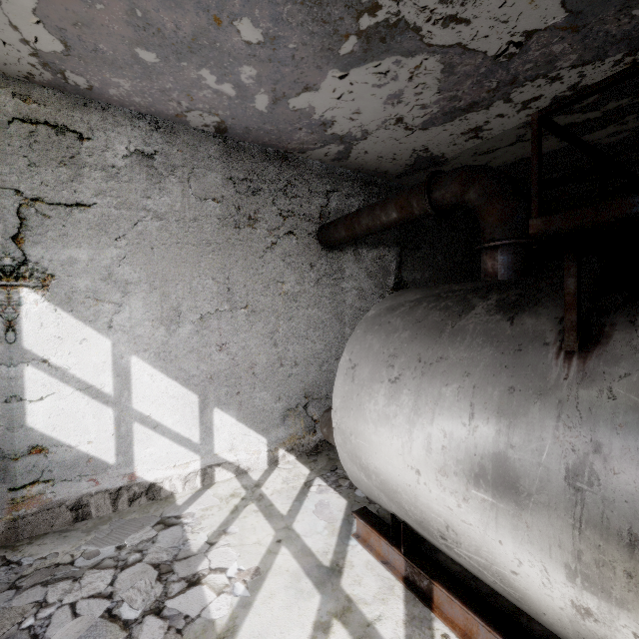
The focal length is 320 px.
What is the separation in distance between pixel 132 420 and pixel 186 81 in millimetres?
5591

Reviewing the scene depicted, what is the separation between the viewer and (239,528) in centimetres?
499

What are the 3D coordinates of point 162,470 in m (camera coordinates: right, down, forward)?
(-2.88, 2.77, 5.86)

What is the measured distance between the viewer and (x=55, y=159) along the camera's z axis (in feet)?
16.4

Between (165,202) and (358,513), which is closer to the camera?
(358,513)

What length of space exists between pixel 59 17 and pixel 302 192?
4.49m

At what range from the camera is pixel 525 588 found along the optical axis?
8.36ft

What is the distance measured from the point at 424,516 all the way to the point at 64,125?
7.44 m

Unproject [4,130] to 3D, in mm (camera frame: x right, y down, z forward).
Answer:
(-4614, -2771, 4680)

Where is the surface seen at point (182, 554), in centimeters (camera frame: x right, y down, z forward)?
(-192, 328, 446)

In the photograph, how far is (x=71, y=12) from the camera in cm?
373

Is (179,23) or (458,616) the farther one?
(179,23)

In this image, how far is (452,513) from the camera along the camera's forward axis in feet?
9.69

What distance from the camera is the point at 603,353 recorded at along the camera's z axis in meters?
2.26

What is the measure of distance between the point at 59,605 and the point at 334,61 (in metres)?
7.64

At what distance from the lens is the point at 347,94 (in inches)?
206

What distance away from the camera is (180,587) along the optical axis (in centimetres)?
393

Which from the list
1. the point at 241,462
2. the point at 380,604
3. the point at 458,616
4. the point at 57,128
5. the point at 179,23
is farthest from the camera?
the point at 241,462

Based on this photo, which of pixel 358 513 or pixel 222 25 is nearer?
pixel 222 25

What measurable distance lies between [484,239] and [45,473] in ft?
24.1

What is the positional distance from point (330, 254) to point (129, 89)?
4.73 m

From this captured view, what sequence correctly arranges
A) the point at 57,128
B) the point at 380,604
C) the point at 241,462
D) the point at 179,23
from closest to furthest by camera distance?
the point at 380,604 → the point at 179,23 → the point at 57,128 → the point at 241,462

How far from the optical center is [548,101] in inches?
217
